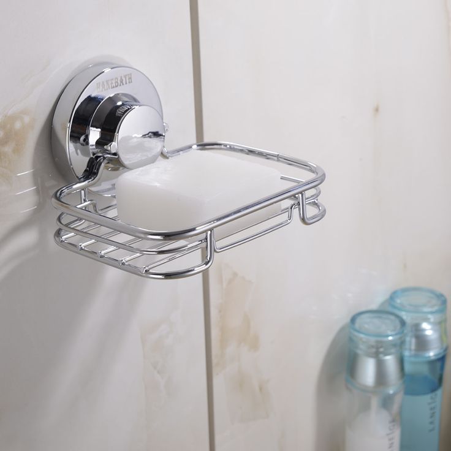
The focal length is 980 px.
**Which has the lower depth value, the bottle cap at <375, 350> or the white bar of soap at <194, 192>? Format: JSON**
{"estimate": "white bar of soap"}

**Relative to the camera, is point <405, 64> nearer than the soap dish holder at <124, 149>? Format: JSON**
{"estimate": false}

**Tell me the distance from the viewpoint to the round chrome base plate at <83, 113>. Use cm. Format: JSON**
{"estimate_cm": 51.5}

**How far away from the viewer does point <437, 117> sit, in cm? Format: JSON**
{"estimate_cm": 80.2}

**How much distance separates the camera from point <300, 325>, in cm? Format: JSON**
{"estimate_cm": 73.0}

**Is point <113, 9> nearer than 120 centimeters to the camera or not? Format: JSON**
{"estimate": true}

